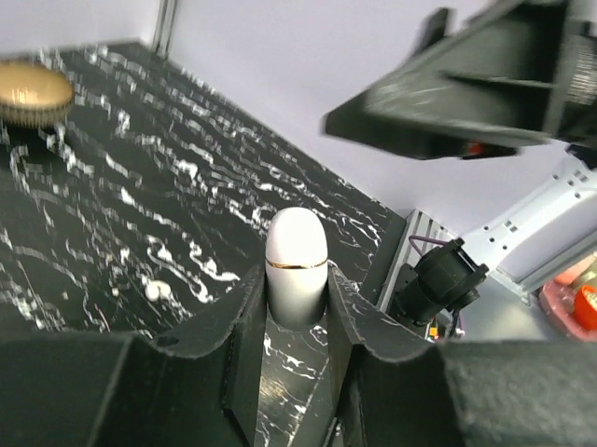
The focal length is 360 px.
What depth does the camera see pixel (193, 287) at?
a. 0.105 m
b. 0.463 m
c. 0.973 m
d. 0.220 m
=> b
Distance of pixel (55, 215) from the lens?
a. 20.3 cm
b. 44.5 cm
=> b
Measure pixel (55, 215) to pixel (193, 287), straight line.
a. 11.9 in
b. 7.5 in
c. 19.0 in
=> b
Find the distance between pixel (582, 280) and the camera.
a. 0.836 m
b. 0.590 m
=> a
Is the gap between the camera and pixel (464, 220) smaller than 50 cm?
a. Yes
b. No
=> b
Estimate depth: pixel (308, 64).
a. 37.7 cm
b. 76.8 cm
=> b
